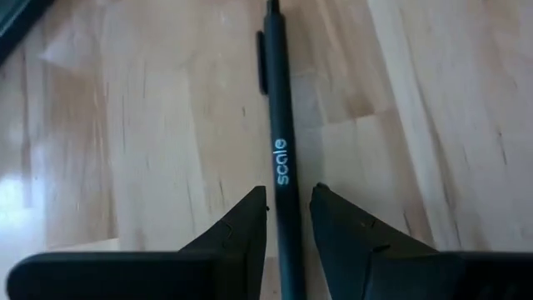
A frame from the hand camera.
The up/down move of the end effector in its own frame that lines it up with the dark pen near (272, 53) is 5.6 cm up.
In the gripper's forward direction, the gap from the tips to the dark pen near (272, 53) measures 2.5 cm.
